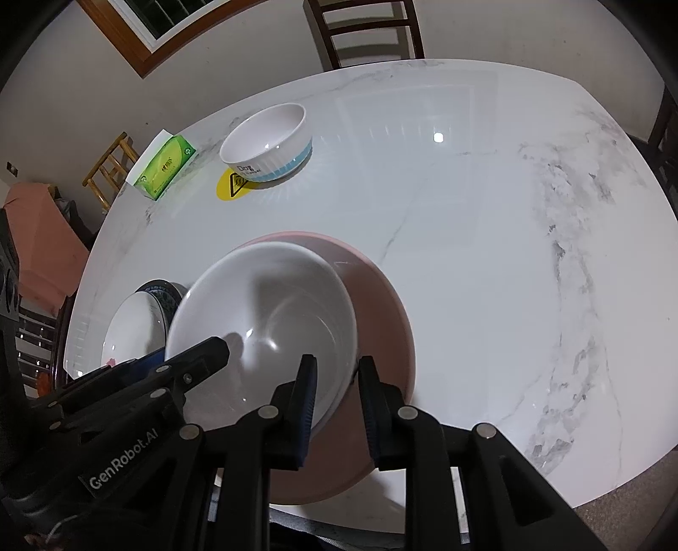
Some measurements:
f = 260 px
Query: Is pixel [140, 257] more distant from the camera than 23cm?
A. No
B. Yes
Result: B
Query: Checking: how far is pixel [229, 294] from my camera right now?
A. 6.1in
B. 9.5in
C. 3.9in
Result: A
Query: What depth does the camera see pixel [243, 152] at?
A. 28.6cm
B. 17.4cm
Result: A
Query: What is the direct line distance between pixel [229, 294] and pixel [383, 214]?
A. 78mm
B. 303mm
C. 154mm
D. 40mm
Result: C
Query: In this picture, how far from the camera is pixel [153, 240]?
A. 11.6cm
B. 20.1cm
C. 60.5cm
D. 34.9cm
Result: D
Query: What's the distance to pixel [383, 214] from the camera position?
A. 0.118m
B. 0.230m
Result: B
